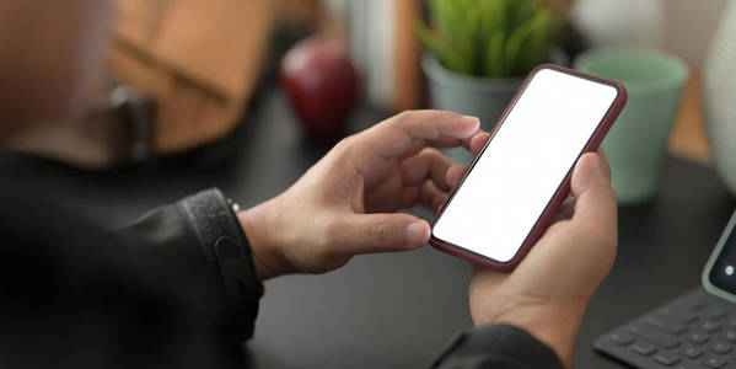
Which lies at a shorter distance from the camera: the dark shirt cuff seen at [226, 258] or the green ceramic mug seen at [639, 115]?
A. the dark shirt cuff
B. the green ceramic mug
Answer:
A. the dark shirt cuff
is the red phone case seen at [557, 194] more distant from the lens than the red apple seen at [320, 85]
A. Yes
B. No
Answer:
B. No
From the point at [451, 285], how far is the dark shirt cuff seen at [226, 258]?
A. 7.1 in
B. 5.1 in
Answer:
A. 7.1 in
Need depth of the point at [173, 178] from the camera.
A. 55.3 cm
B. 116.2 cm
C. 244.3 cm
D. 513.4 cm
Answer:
B. 116.2 cm
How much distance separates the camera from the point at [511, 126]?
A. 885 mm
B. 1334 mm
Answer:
A. 885 mm
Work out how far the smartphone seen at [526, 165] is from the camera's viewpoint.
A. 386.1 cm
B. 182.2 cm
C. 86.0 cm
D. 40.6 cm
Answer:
C. 86.0 cm
